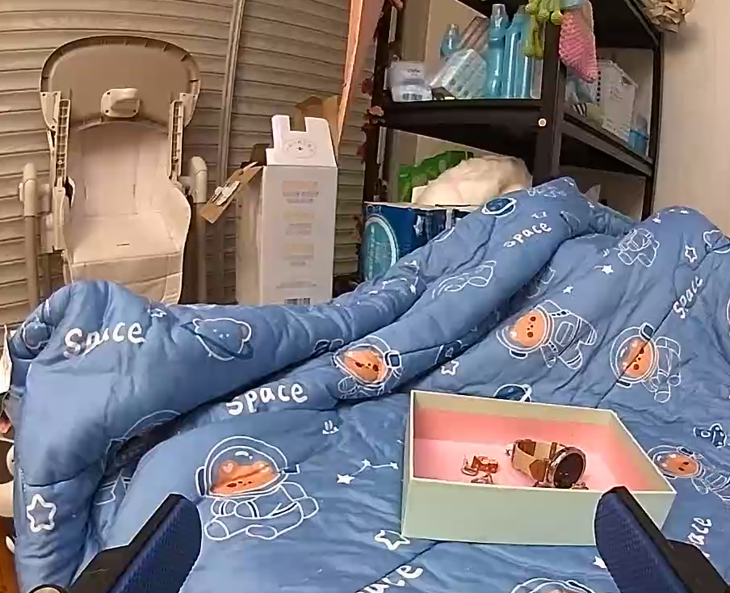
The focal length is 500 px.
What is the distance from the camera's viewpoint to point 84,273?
109.5 centimetres

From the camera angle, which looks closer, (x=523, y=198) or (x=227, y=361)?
(x=227, y=361)

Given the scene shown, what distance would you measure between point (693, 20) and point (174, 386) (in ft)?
5.77

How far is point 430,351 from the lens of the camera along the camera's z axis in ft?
1.75

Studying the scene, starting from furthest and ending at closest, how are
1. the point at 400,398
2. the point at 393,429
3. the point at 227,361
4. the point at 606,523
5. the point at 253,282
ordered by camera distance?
the point at 253,282, the point at 400,398, the point at 393,429, the point at 227,361, the point at 606,523

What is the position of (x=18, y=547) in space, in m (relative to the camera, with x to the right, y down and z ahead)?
(-0.262, 0.173, 0.265)

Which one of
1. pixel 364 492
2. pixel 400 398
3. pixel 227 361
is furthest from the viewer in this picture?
pixel 400 398

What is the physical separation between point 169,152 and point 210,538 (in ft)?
4.19

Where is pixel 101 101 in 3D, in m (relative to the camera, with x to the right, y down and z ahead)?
(-0.726, -0.552, 1.153)

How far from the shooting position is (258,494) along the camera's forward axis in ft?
1.05

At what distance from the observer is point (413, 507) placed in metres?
0.30

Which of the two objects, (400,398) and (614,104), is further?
(614,104)

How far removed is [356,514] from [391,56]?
1093 millimetres

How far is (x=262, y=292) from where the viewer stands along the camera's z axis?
29.11 inches

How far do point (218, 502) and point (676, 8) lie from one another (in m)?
1.66

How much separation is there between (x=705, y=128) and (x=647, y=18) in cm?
39.1

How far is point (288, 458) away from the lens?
0.37m

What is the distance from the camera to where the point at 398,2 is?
1.06m

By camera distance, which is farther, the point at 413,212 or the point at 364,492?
the point at 413,212

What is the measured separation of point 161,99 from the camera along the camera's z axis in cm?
127.3

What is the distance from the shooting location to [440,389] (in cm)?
54.5

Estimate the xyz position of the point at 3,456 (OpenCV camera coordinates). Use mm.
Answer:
(-949, 375, 984)

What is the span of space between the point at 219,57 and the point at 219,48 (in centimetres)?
3.2
